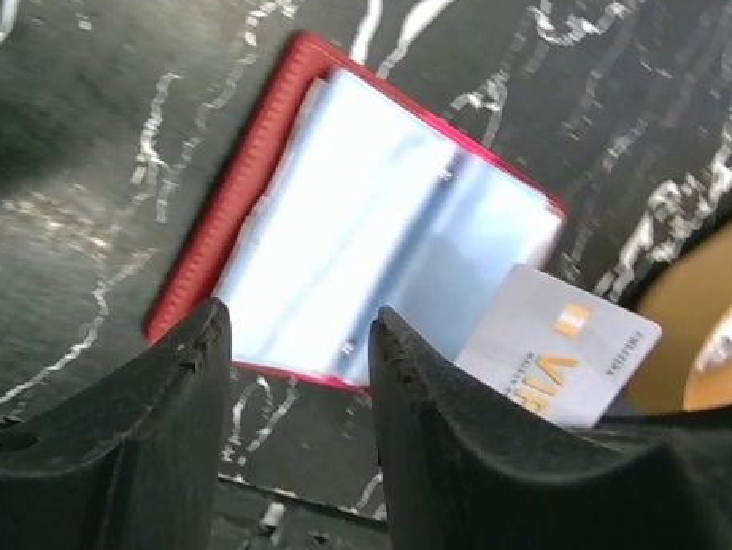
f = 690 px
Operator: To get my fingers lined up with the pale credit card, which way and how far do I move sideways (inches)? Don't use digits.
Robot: Three inches to the right.
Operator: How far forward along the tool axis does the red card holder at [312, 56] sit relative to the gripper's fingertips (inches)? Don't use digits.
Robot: Three inches.
